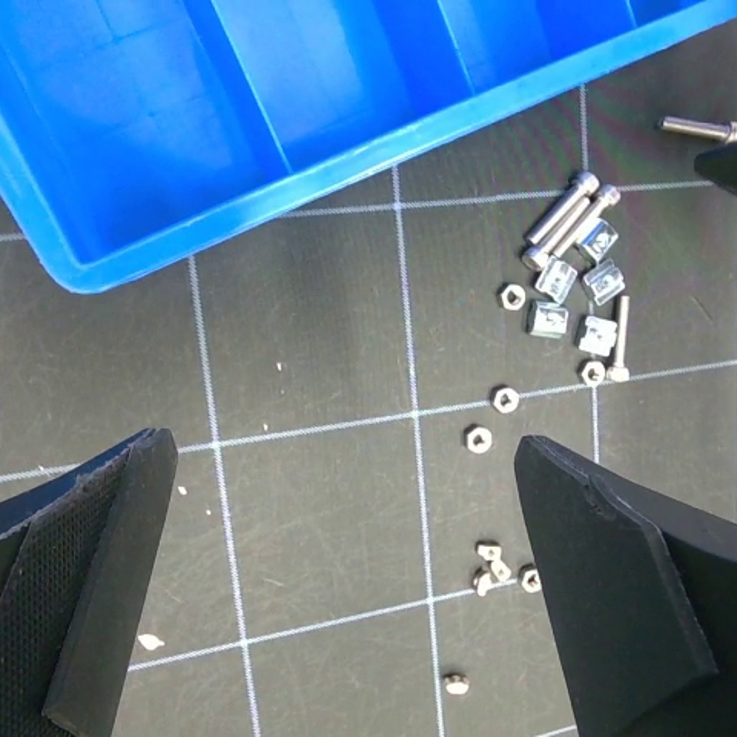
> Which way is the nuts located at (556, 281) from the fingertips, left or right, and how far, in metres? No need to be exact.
It's 0.11 m to the right.
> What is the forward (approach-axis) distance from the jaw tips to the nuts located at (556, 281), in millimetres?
About 163 mm.
